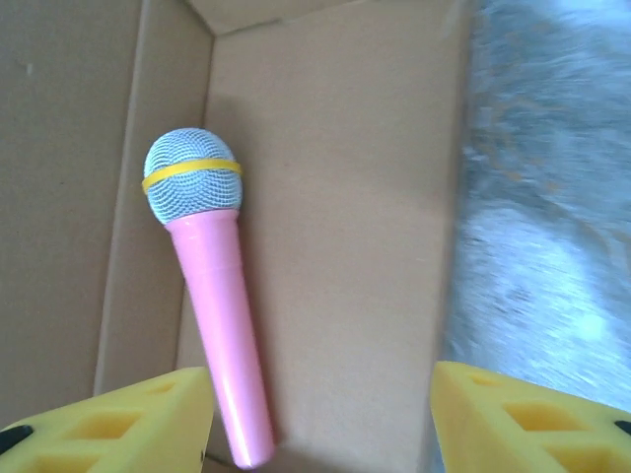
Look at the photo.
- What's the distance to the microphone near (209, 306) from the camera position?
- 19.8 centimetres
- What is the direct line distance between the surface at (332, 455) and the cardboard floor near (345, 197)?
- 13.5 centimetres
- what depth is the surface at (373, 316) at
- 19.5 centimetres
